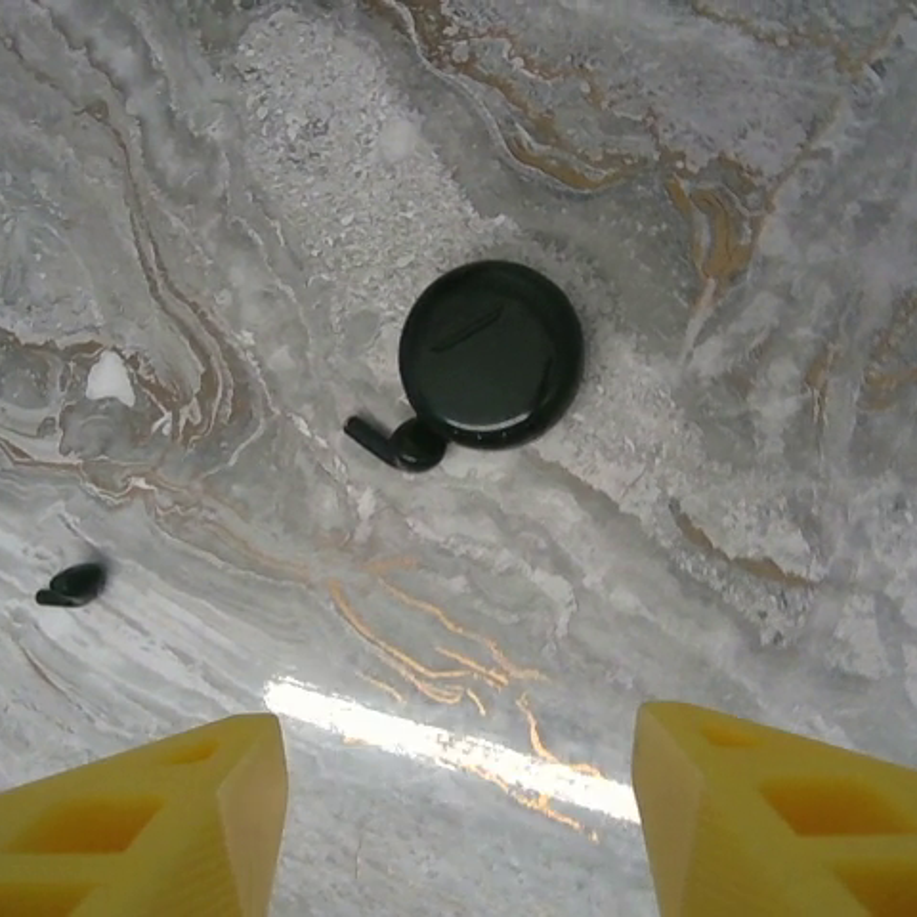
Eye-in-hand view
Looking at the gripper, you'd find the lid at pixel (x=491, y=339) off to the right in this shot.
The black earbud at pixel (x=415, y=447) is offset from the lid at pixel (x=491, y=339), in the camera's directions, by 0.020 meters left, 0.027 meters down and 0.018 meters forward.
